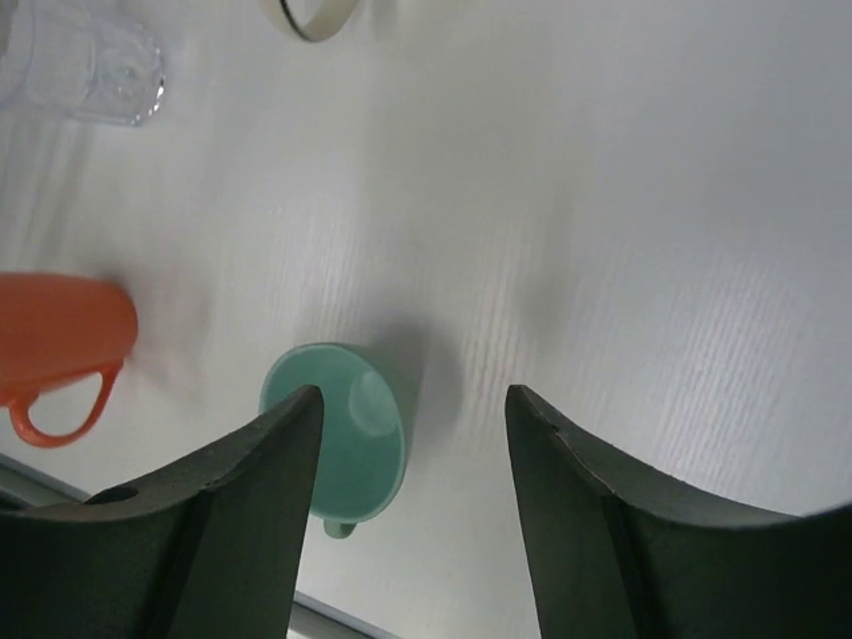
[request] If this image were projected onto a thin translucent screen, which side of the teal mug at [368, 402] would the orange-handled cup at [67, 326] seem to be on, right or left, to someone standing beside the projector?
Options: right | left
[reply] left
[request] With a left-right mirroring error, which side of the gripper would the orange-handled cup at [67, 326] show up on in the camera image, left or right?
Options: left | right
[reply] right
